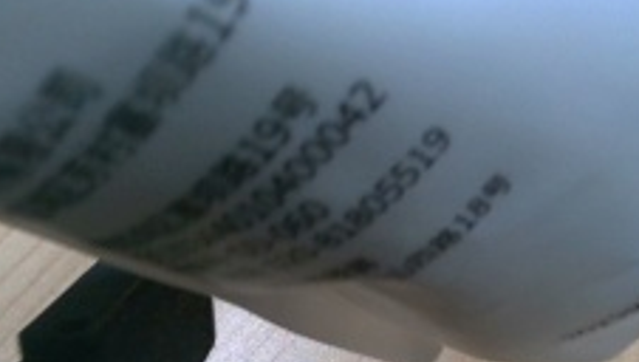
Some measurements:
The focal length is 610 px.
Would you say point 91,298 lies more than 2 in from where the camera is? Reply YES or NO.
YES
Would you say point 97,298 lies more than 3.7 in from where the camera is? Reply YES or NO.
NO
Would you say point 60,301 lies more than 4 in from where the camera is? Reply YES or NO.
NO
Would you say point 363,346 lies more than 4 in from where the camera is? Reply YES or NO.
NO
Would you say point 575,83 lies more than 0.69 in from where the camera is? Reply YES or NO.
YES
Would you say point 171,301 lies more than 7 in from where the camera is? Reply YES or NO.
NO
